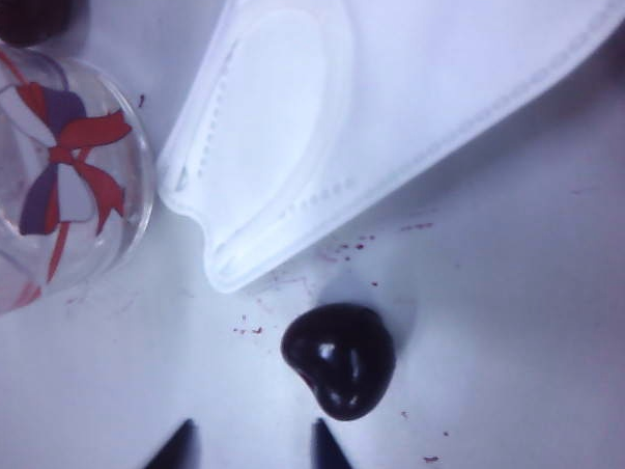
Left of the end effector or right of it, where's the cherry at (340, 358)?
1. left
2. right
2. right
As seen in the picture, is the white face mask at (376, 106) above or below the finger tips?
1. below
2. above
2. above
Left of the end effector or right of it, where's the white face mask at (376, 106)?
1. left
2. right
2. right
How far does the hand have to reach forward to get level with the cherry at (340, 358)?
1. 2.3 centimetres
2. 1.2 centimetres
1. 2.3 centimetres
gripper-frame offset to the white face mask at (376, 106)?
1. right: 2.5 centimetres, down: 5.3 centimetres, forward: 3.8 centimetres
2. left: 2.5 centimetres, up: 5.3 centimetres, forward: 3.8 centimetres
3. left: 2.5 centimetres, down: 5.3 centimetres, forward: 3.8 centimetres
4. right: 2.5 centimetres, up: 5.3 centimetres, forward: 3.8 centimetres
4. right: 2.5 centimetres, up: 5.3 centimetres, forward: 3.8 centimetres
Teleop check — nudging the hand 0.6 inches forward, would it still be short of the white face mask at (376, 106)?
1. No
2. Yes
2. Yes
